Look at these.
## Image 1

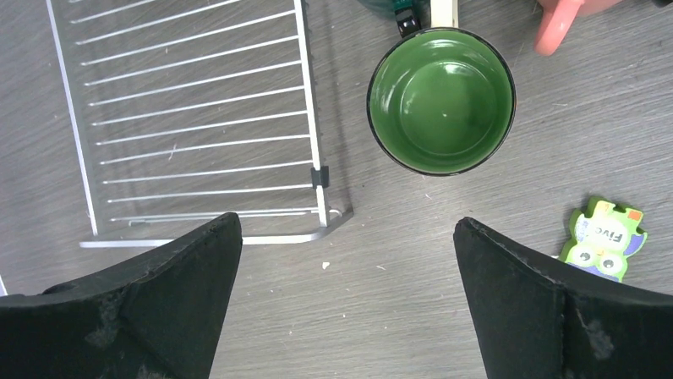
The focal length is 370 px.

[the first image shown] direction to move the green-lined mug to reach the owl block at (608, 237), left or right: right
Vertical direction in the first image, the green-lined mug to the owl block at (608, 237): down.
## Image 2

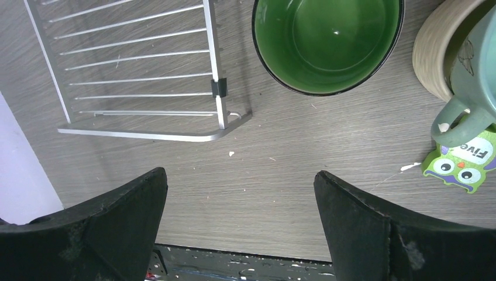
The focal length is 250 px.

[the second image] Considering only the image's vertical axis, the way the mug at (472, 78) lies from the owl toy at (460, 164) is up.
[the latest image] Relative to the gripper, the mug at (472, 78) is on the right.
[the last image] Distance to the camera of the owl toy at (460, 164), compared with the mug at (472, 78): farther.
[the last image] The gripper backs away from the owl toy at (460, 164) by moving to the left.
